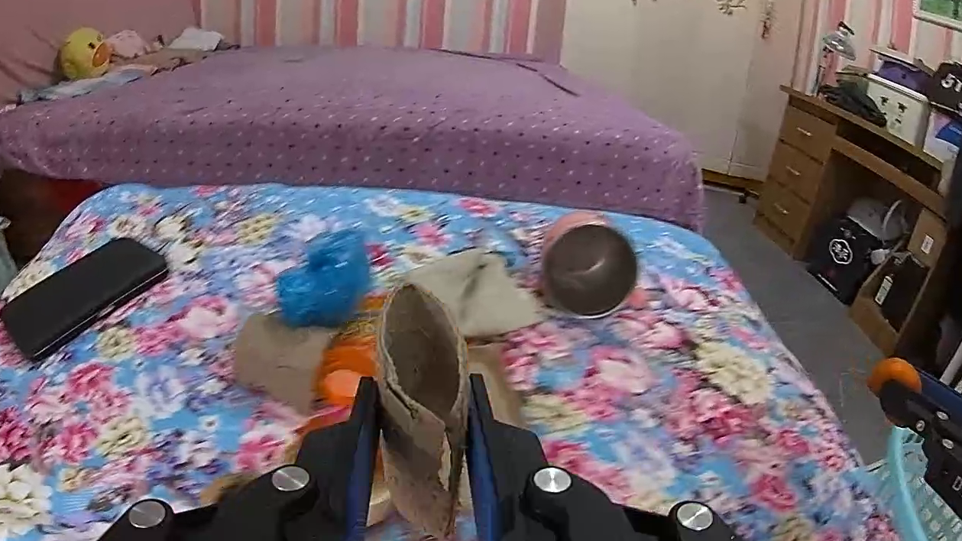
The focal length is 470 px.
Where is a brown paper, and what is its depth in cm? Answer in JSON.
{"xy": [421, 349], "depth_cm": 12.5}
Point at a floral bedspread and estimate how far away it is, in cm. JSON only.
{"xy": [633, 401], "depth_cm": 27.8}
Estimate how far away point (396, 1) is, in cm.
251.5
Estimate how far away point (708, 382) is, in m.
0.287
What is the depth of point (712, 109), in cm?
219.5
